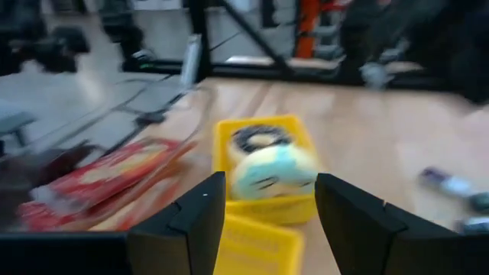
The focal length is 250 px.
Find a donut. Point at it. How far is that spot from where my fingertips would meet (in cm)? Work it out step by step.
Where the fingertips would meet: at (269, 180), depth ≈ 10.9 cm
Donut: at (257, 137), depth ≈ 29.6 cm
Forward = object depth − fingertip depth = 29.6 − 10.9 = 18.7 cm
Right of the fingertips ≈ 0.3 cm
Down from the fingertips ≈ -2.1 cm
Total distance = √(forward² + right² + down²) = √(18.7² + 0.3² + (-2.1)²) = 18.8 cm
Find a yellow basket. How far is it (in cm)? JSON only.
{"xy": [260, 247], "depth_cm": 20.8}
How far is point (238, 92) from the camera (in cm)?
55.1
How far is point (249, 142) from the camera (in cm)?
28.3
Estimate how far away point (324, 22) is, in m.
2.059
